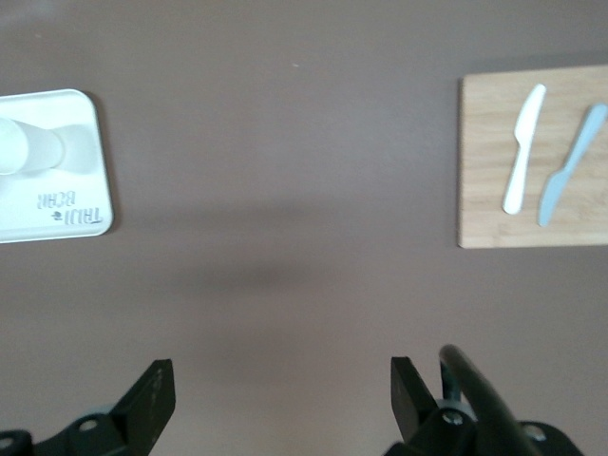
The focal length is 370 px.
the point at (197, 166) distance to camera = 550 millimeters
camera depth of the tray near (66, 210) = 574 millimeters
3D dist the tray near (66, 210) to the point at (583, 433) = 884 millimeters
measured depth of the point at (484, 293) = 548 millimeters
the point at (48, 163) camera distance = 539 millimeters
